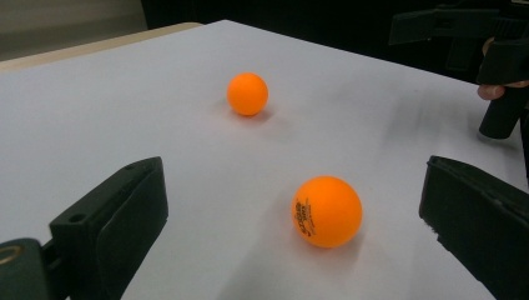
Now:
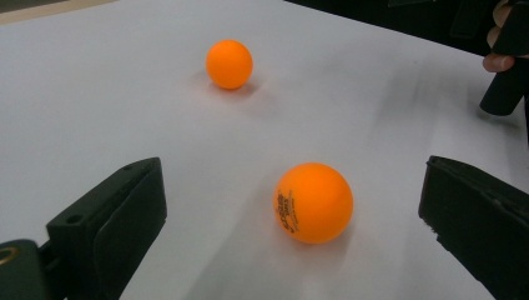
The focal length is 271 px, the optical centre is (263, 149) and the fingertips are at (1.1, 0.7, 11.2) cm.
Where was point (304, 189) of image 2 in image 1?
[319, 196]
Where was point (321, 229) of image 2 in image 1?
[335, 232]
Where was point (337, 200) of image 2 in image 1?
[348, 207]
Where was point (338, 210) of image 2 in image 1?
[350, 216]
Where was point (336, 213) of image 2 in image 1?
[348, 218]
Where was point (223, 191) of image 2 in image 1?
[245, 203]
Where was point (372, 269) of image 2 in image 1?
[382, 272]
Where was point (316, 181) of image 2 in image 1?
[329, 191]
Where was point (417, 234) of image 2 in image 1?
[425, 242]
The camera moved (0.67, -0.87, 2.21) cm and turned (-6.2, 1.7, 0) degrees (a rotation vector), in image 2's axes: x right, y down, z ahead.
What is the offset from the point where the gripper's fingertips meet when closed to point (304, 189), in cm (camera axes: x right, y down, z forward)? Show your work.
In image 1: (319, 196)
Lens distortion: small
Corrected for the turn = (319, 196) rotated by (6.2, -1.7, 0) degrees = (310, 166)
Shift in y = 166 - 189 = -23 px
Pixels from centre = 166 - 149 = 17 px
Depth = (focal length * move down - pixels from centre * move ahead) / shift = (271 * (-0.87) - 17 * 2.21) / (-23) = (-235.77 - 37.57) / (-23) = -273.34 / (-23) = 11.9 cm
Right of the camera = (x - centre x) * depth / focal length = (304 - 263) * 11.9 / 271 = 1.8 cm
Down from the camera = (y - centre y) * depth / focal length = (189 - 149) * 11.9 / 271 = 1.8 cm
Offset = (right, down, depth) - fingertips = (1.8, 1.8, 11.9) - (1.1, 0.7, 11.2) = (0.7, 1.1, 0.7) cm
Between the fingers? maybe
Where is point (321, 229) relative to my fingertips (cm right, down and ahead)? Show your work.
In image 1: (335, 232)
Lens distortion: small
Corrected for the turn = (335, 232) rotated by (6.2, -1.7, 0) degrees = (325, 200)
Shift in y = 200 - 229 = -29 px
Pixels from centre = 200 - 149 = 51 px
Depth = (focal length * move down - pixels from centre * move ahead) / shift = (271 * (-0.87) - 51 * 2.21) / (-29) = (-235.77 - 112.71) / (-29) = -348.48 / (-29) = 12.0 cm
Right of the camera = (x - centre x) * depth / focal length = (321 - 263) * 12.0 / 271 = 2.6 cm
Down from the camera = (y - centre y) * depth / focal length = (229 - 149) * 12.0 / 271 = 3.5 cm
Offset = (right, down, depth) - fingertips = (2.6, 3.5, 12.0) - (1.1, 0.7, 11.2) = (1.5, 2.8, 0.8) cm
Between the fingers? no
